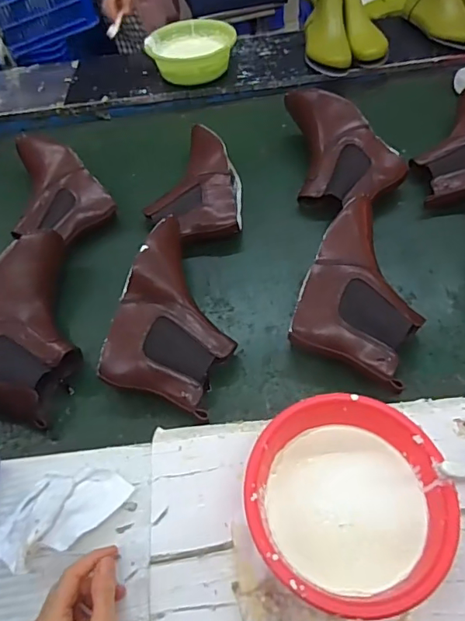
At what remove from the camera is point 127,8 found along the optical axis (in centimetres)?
111.2

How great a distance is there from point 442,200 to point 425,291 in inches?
7.01

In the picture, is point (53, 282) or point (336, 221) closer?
point (336, 221)

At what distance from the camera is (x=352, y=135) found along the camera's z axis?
2.649 ft

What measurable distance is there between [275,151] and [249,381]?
45.4cm

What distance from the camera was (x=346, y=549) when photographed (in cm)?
48.7

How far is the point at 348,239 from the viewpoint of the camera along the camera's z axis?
670mm

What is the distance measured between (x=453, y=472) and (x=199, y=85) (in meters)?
0.90

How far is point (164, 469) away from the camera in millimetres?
563

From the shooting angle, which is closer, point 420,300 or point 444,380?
point 444,380

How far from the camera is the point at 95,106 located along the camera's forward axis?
1.03m

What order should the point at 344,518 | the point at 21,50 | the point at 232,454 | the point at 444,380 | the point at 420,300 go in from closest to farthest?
the point at 344,518
the point at 232,454
the point at 444,380
the point at 420,300
the point at 21,50

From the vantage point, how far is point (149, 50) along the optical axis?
39.86 inches

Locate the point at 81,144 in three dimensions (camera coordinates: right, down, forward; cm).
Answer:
(-31.6, -35.1, 100.2)

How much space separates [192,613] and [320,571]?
0.430ft

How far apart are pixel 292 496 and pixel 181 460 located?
13.4 centimetres

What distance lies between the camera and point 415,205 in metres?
0.81

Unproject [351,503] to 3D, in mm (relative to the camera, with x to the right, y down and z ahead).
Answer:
(120, 193, 504)

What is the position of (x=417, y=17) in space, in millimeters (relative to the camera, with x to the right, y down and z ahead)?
(421, -667, 1065)

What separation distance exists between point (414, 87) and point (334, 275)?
0.62 metres

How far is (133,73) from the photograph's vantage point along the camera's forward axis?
1068 mm

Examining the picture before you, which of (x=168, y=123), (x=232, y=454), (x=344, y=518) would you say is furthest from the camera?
(x=168, y=123)

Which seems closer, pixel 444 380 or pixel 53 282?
pixel 444 380
